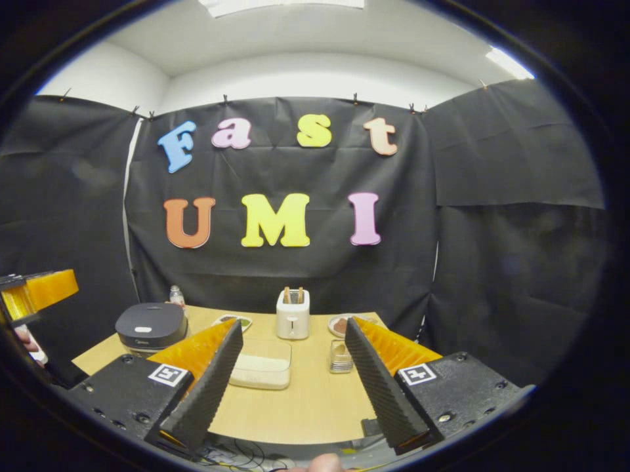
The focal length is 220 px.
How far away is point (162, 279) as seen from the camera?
39.23 inches

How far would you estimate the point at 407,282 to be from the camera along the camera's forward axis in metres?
1.16

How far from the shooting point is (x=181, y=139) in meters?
0.99

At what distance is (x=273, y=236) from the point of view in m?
1.11

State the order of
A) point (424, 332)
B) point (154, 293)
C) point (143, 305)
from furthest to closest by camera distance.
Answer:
point (424, 332) > point (154, 293) > point (143, 305)

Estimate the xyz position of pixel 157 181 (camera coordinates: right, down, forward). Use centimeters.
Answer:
(-93.1, -38.9, 97.1)

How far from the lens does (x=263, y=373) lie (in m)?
0.42

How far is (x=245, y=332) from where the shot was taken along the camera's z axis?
774 millimetres

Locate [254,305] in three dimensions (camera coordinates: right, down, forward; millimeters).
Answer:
(-322, 432, 1068)

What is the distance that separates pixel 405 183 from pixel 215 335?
1.30 m

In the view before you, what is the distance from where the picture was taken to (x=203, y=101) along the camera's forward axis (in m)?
1.07

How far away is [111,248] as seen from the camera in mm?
856

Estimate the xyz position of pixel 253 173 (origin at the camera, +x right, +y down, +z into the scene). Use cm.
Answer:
(-33.2, -39.7, 108.8)

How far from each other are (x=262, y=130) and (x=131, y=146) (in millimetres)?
925

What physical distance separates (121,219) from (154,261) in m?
0.40

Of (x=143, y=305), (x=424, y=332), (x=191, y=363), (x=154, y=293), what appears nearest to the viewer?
(x=191, y=363)

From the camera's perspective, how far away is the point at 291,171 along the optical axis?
1119mm

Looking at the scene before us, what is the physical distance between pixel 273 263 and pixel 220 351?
3.363 ft

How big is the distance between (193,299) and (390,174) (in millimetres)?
1414

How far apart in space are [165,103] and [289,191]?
143.1cm

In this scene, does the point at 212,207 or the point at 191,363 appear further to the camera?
the point at 212,207

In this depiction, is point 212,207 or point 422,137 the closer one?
point 212,207

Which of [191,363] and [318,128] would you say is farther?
[318,128]
